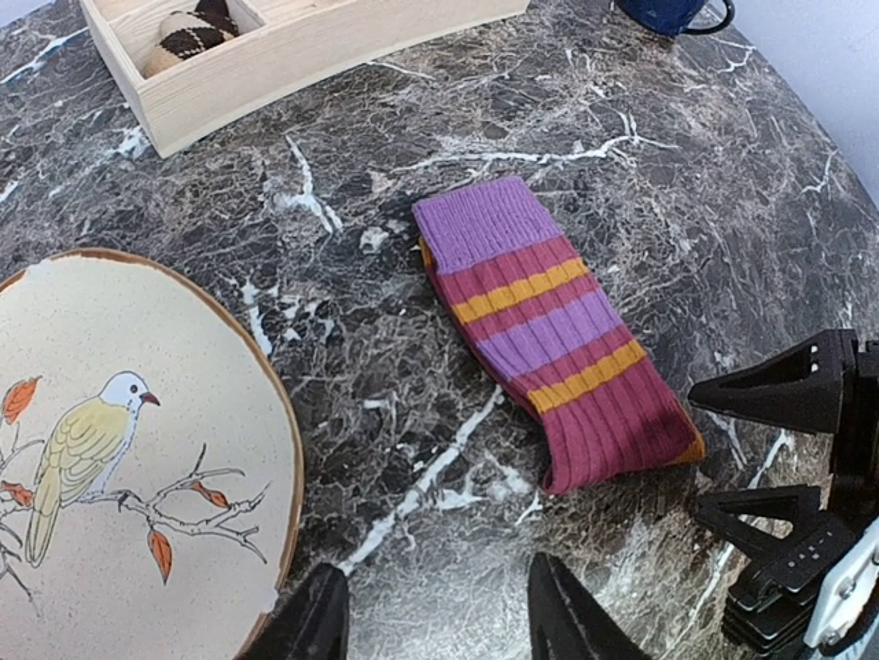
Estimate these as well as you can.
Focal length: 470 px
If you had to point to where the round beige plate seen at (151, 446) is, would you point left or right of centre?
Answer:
left
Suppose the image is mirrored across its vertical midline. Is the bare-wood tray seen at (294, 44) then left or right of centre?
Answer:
right
